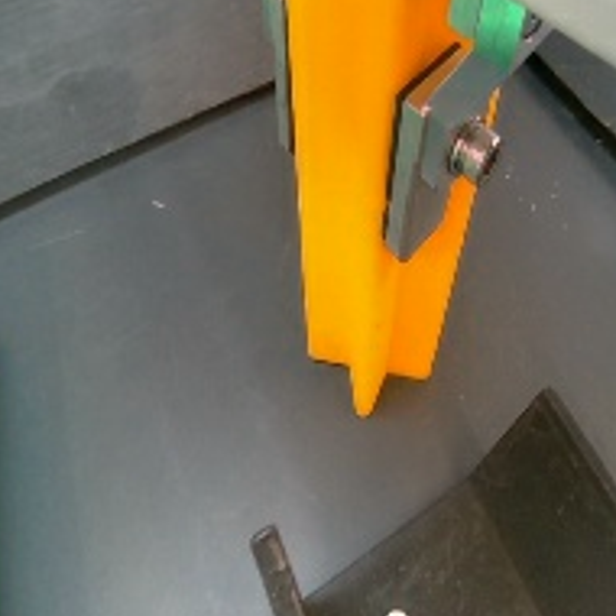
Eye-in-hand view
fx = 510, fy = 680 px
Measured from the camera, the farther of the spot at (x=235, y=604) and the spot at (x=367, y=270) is the spot at (x=235, y=604).
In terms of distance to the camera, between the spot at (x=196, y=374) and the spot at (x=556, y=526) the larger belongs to the spot at (x=196, y=374).
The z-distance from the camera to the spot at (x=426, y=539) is 18.5cm.
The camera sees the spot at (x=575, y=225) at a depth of 24.7cm.
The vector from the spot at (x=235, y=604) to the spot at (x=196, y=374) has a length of 7.6cm.
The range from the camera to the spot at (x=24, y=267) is 26.7cm.
